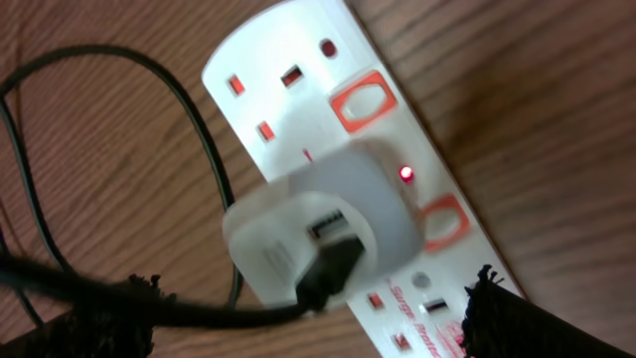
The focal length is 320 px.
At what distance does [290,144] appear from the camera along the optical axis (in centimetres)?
13.1

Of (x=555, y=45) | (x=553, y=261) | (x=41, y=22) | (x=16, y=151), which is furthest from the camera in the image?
(x=16, y=151)

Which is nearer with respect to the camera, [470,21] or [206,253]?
[470,21]

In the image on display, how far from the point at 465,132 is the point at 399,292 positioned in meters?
0.07

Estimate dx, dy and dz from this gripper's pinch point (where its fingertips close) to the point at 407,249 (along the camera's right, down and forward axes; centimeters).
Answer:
(2.8, -1.3, 0.3)

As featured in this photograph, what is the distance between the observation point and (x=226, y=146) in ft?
0.56

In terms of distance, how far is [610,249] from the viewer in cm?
12.9

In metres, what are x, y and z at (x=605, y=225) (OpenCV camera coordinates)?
(0.116, 0.019, 0.127)

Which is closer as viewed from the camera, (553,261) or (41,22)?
(553,261)

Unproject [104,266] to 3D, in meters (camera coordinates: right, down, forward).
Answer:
(-0.151, 0.063, 0.229)

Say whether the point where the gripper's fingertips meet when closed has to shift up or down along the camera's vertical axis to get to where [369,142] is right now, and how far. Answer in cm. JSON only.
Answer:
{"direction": "up", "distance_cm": 4.8}

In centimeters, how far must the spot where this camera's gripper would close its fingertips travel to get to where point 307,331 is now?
11.0

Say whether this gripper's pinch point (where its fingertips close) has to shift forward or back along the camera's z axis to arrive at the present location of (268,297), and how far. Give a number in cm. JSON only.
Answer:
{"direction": "forward", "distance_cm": 1.9}

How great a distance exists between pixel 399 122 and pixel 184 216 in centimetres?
13.9

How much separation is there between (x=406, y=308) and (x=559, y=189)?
0.258 ft

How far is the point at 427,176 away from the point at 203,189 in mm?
123

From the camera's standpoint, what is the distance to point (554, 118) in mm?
122

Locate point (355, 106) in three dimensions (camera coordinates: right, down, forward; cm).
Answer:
(1.5, -2.6, 11.9)

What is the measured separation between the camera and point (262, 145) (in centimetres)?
13.5

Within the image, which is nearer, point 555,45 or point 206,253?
point 555,45

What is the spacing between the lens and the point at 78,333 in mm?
64

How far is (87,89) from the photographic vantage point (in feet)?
0.62

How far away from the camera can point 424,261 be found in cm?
12.7

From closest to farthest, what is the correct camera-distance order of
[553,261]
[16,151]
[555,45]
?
[555,45], [553,261], [16,151]

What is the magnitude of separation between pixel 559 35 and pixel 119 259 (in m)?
0.27

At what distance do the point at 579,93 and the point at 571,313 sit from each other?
9.5 cm

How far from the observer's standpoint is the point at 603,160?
4.77 inches
